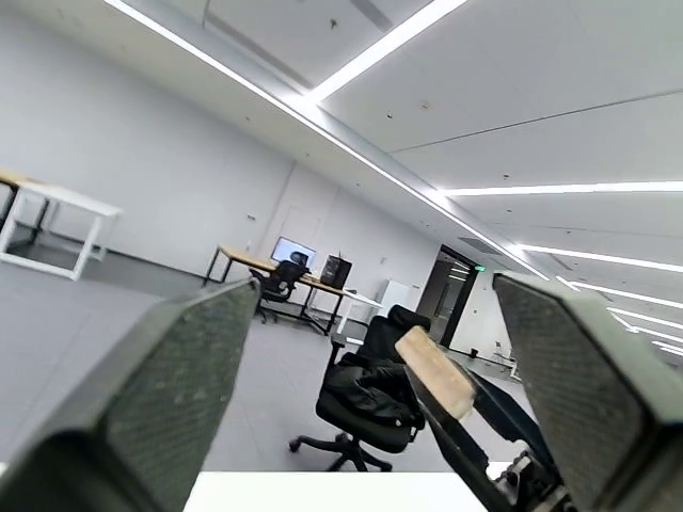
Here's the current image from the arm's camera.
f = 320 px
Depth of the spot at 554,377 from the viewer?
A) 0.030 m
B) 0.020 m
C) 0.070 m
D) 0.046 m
C) 0.070 m
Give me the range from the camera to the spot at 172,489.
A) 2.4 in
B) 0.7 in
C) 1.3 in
A) 2.4 in
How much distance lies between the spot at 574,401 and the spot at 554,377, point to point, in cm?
0.6 cm
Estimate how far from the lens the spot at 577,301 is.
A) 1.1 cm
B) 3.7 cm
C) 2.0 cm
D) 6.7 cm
D) 6.7 cm
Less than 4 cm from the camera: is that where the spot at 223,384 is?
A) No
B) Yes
A) No
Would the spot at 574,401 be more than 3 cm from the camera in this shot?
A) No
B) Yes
B) Yes
